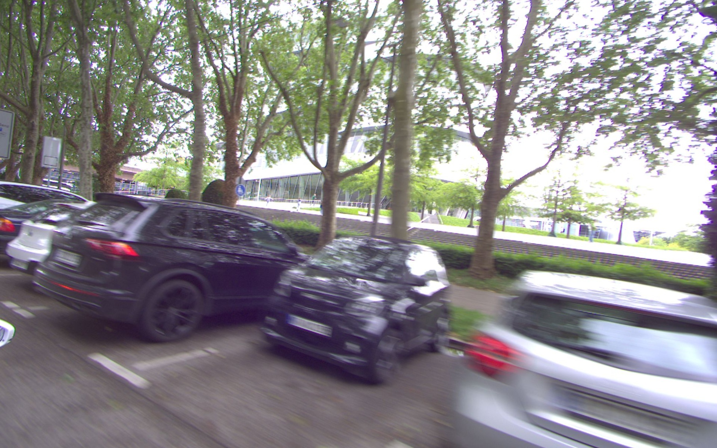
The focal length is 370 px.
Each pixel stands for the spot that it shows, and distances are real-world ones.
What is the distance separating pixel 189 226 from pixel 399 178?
4213mm

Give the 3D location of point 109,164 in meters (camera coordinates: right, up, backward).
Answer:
(-18.71, 4.99, -27.58)

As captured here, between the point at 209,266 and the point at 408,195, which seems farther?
the point at 408,195

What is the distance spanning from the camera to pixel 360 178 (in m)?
45.0

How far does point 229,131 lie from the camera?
2065 cm

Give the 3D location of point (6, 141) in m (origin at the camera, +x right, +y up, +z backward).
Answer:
(-14.57, 3.66, -15.18)

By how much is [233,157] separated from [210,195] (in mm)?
4611

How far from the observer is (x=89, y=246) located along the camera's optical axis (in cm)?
386

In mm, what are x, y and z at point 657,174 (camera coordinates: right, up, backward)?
(14760, 2840, -18273)

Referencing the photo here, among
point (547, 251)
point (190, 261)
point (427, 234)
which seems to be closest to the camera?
point (190, 261)

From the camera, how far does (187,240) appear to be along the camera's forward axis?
4425mm

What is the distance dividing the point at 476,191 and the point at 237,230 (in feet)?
122

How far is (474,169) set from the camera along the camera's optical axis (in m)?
37.6

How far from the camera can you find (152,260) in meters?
3.99

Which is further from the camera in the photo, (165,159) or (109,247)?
(165,159)

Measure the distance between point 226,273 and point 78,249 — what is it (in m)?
1.57

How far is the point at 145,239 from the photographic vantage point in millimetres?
4005

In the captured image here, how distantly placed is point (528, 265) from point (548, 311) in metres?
12.5

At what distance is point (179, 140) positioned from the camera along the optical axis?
111 feet

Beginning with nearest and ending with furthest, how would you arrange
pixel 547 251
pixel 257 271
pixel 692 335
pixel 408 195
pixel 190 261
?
pixel 692 335 < pixel 190 261 < pixel 257 271 < pixel 408 195 < pixel 547 251

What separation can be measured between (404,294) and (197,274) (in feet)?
8.18

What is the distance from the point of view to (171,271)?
4151 millimetres

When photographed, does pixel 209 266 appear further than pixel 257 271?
No
